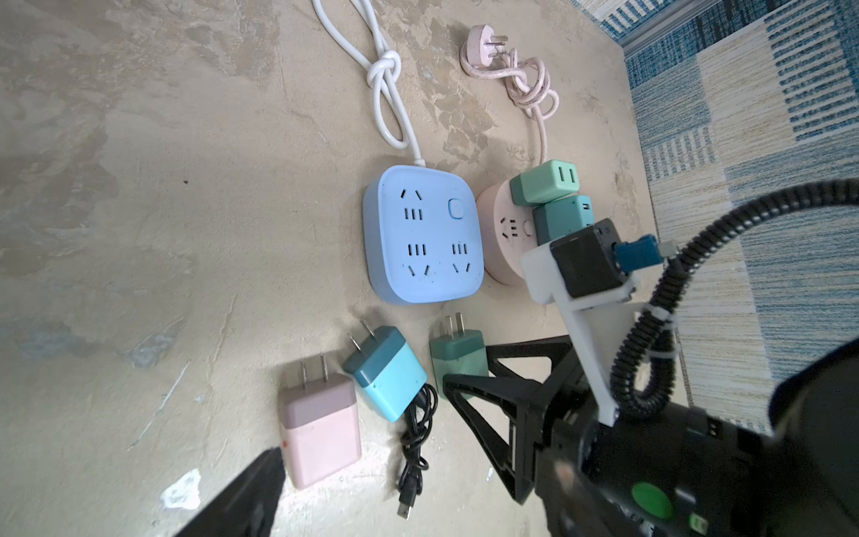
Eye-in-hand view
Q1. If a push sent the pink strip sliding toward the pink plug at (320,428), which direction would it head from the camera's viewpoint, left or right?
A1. left

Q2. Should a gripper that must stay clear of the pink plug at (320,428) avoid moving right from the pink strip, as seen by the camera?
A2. no

